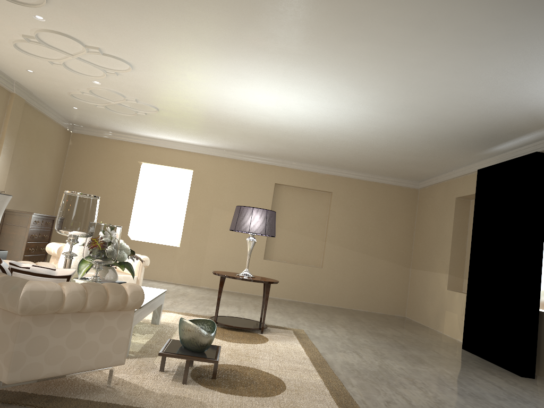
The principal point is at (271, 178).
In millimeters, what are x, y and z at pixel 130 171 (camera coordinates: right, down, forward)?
(-2438, -128, 8101)

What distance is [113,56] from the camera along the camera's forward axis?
4.42 m

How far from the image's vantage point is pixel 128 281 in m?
4.69

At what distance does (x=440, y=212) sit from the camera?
24.1ft

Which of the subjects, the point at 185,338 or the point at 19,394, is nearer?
the point at 19,394

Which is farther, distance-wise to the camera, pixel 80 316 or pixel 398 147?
pixel 398 147

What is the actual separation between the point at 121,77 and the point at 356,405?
396 centimetres

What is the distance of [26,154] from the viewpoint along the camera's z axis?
6641 mm

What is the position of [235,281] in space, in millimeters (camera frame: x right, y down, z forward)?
(-625, 1736, 7969)

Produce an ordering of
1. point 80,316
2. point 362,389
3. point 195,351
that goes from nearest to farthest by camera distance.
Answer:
point 80,316 → point 195,351 → point 362,389

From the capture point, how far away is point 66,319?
6.59 ft

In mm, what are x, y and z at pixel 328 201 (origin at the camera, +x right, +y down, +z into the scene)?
(1012, 408, 8414)

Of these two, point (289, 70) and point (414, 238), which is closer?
point (289, 70)

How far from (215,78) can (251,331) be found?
247cm

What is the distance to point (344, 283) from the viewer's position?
809cm

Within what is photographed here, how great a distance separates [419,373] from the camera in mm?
3849

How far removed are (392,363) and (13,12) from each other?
431 centimetres

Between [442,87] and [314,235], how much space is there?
4736mm

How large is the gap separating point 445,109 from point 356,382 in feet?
8.66

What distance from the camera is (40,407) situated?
2026 mm

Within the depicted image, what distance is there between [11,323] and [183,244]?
618 centimetres

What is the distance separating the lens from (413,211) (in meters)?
8.34

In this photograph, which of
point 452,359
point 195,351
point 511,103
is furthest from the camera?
point 452,359
